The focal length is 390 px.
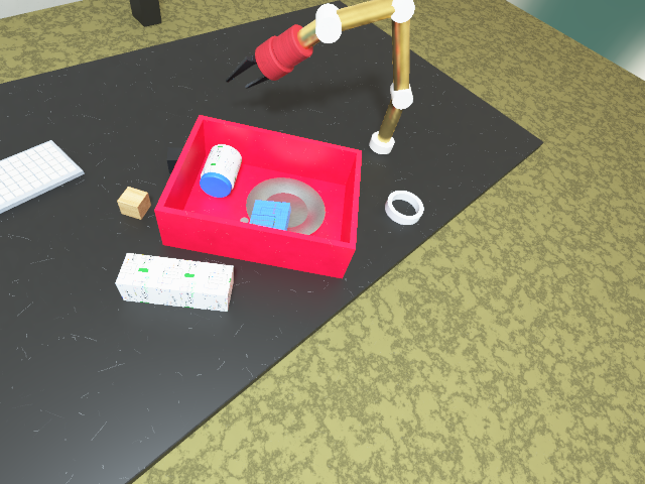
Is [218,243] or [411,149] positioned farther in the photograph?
[411,149]

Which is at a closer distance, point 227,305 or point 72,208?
point 227,305

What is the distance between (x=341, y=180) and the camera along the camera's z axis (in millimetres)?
1041

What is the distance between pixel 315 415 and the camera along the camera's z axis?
149.6cm

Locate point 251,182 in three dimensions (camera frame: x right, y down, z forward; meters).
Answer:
(-0.181, -0.153, 0.999)

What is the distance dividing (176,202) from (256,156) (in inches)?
9.89

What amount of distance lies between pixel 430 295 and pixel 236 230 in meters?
1.352

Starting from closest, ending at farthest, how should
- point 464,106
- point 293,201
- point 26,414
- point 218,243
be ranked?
point 26,414 → point 218,243 → point 293,201 → point 464,106

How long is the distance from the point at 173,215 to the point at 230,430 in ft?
3.213

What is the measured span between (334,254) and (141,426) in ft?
1.504

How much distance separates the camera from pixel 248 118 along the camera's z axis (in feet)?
3.738

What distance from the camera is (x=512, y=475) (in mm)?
1506

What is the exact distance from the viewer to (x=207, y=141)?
0.980 metres

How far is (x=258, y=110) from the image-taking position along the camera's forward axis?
116.8cm

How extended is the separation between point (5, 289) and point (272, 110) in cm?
79.4

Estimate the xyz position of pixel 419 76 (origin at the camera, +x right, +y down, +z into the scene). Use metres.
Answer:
(0.360, -0.613, 1.450)

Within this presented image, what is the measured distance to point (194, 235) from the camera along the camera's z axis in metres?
0.811

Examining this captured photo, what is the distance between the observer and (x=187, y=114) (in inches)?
43.36

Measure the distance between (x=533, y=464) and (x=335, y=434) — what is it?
0.802 meters

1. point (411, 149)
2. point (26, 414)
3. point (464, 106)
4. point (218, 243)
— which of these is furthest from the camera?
point (464, 106)

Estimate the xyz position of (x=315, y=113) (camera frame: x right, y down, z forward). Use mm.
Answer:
(-20, -397, 1211)

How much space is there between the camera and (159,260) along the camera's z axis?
0.751 metres

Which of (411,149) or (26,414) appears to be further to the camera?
(411,149)
